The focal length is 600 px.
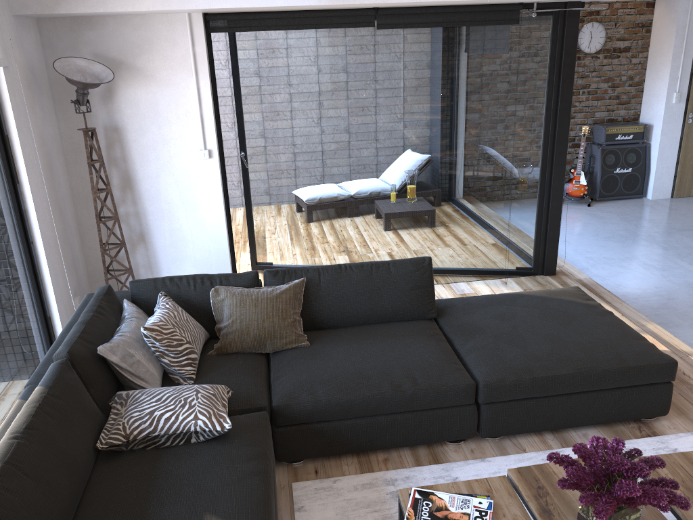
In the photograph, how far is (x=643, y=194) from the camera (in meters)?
7.78

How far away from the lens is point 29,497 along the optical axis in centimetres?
182

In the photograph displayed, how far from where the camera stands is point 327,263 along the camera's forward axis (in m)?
5.20

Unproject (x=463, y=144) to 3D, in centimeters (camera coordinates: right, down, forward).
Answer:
(91, -97, 467)

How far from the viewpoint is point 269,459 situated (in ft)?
7.73

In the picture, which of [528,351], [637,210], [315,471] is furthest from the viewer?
[637,210]

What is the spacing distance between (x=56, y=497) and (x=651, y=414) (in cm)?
267

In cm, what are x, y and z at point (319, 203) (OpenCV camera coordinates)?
(-23, -55, 502)

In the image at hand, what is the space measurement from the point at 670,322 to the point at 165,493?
3.88 meters

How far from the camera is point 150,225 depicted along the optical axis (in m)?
4.19

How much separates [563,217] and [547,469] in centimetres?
545

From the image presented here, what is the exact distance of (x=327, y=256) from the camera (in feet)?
17.0

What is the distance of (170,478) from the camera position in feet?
7.20

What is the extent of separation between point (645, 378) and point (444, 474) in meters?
1.10

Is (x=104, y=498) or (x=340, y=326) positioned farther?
(x=340, y=326)

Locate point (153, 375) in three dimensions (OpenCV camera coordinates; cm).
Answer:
(-87, 48, 272)

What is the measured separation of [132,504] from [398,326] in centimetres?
168

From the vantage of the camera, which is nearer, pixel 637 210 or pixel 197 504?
pixel 197 504

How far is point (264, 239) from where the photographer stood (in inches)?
205

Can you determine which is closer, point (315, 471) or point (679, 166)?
point (315, 471)

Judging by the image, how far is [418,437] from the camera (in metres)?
2.83

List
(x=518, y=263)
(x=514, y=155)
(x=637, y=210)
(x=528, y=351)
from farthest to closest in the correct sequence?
1. (x=637, y=210)
2. (x=518, y=263)
3. (x=514, y=155)
4. (x=528, y=351)

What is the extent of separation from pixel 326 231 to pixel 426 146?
43.0 inches
